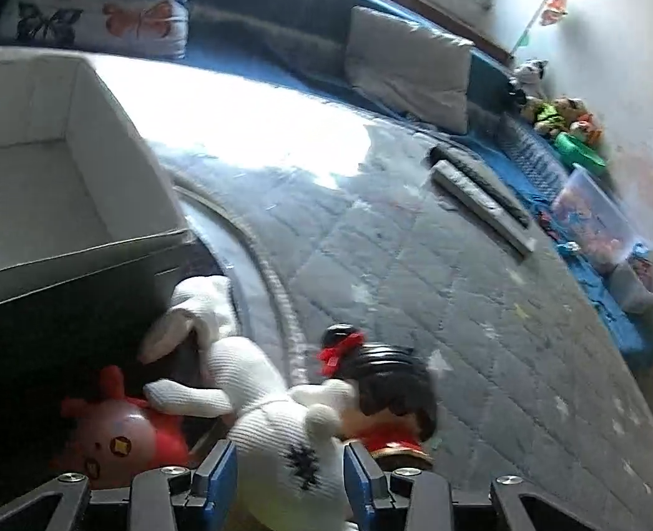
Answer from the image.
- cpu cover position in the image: No cpu cover visible.
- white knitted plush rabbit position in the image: (283, 463)
